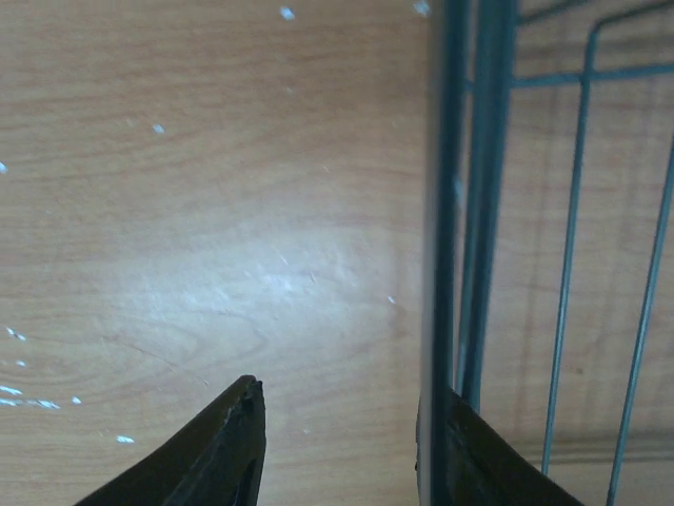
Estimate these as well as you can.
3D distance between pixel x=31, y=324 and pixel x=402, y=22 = 19.7 centimetres
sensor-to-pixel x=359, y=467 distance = 21.3 centimetres
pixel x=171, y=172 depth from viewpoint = 15.2 centimetres
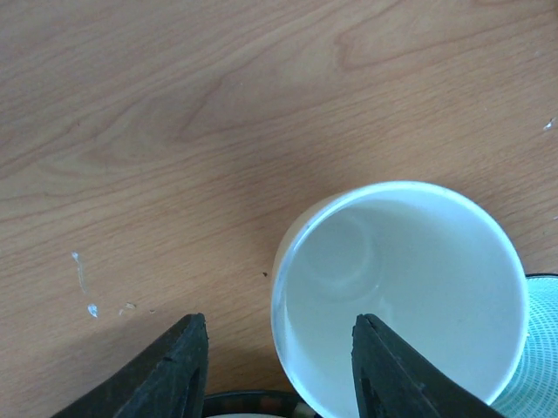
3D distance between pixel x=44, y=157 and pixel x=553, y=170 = 31.1 centimetres
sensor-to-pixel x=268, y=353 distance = 20.7 centimetres
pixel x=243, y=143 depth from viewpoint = 20.5 centimetres
